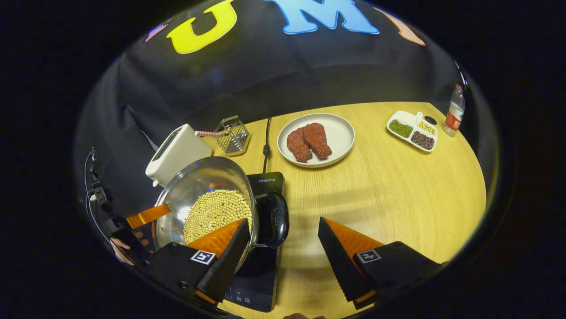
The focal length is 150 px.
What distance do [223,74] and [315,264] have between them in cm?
66.5

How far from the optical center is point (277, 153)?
391mm

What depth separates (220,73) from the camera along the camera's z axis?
384 mm

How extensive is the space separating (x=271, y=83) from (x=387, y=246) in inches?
21.59

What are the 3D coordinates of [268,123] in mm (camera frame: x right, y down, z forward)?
(-56, -162, 492)

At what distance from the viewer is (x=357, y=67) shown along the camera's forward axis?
33.6 centimetres

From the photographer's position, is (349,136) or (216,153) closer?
(349,136)

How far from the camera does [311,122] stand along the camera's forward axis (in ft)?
1.370

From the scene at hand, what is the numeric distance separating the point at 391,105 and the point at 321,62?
1.045 feet

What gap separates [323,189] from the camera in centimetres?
27.8

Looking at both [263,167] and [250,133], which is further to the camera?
[250,133]

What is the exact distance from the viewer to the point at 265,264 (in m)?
0.166

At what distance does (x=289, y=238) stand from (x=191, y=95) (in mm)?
675

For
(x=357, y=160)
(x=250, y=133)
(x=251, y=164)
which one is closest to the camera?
(x=357, y=160)

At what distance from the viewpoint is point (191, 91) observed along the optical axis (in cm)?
43.3

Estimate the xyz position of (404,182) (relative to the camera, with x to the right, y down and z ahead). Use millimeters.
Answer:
(250, 46, 214)

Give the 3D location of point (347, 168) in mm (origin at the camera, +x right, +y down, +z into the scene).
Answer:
(141, 14, 291)

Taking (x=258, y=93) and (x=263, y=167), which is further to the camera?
(x=258, y=93)

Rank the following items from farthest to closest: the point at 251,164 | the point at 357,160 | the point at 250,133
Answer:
the point at 250,133
the point at 251,164
the point at 357,160

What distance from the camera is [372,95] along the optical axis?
0.409 m

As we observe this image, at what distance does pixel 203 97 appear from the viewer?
0.464 metres

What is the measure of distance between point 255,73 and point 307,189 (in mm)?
457

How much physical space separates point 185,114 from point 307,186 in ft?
2.124
